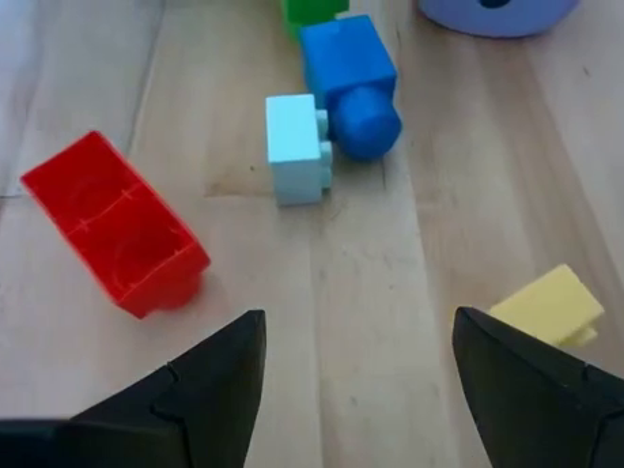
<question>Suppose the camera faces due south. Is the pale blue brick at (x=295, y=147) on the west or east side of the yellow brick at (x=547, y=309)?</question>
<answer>east</answer>
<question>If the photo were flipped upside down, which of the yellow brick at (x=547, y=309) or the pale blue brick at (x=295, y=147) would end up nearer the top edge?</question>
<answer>the yellow brick</answer>
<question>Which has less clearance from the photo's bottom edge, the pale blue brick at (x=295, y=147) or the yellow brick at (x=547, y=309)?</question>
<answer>the yellow brick</answer>
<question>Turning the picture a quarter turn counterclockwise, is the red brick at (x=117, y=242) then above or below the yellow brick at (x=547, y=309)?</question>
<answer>below</answer>
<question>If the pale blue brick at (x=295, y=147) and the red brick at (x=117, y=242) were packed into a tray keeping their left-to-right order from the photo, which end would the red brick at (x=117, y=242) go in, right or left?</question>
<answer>left</answer>
